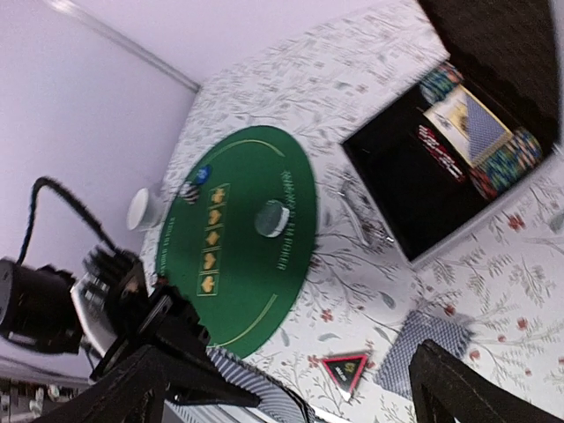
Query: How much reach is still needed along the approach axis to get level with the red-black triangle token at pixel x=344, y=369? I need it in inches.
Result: 5.5 in
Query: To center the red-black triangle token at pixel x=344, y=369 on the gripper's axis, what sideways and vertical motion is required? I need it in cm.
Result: right by 6.9 cm, then down by 21.3 cm
